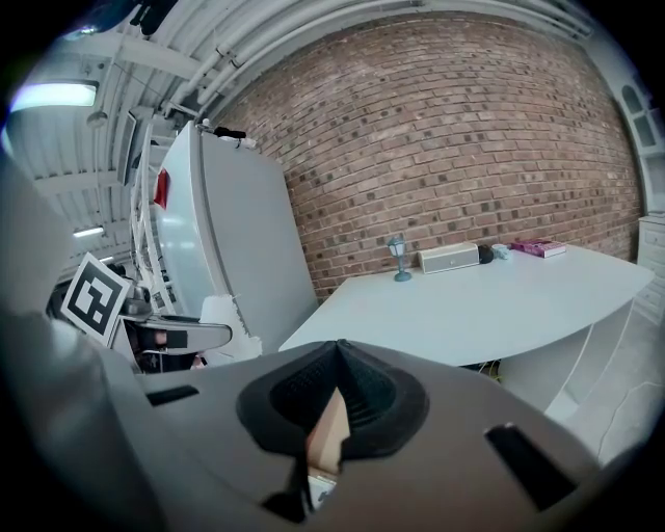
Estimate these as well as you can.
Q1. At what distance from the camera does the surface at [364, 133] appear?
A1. Seen from the camera, the surface at [364, 133] lies at a depth of 0.667 metres.

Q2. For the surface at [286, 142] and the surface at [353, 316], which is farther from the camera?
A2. Between the surface at [353, 316] and the surface at [286, 142], the one that lies farther from the camera is the surface at [286, 142].

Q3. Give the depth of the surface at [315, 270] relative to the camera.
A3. From the lens, the surface at [315, 270] is about 0.960 metres away.

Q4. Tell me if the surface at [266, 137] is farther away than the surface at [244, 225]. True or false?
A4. True

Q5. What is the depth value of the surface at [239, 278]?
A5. The surface at [239, 278] has a depth from the camera of 0.471 metres.

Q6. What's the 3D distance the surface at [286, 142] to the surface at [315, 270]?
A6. The actual distance between the surface at [286, 142] and the surface at [315, 270] is close to 0.838 metres.

